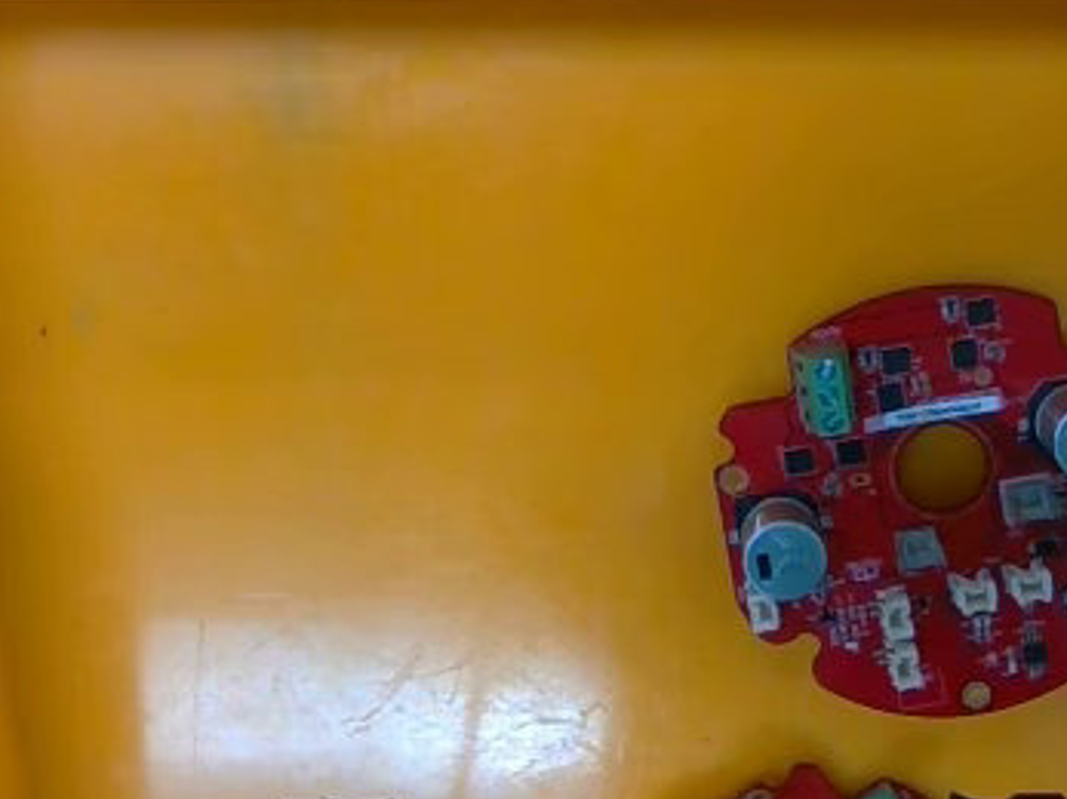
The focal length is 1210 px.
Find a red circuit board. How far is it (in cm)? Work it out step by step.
Pixel: (988, 364)
Opposite edges: (920, 291), (974, 712)
Span in pixels = sqrt((974 - 920)**2 + (712 - 291)**2) = 424 px
Actual span ~ 9.0 cm
Depth = focal length * actual span / span in pixels = 1210 * 9.0 / 424 = 25.7 cm
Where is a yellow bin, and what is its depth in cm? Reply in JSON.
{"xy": [404, 41], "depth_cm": 22.8}
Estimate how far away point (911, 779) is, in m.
0.28
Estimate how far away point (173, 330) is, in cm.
24.5
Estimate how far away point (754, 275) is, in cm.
24.1
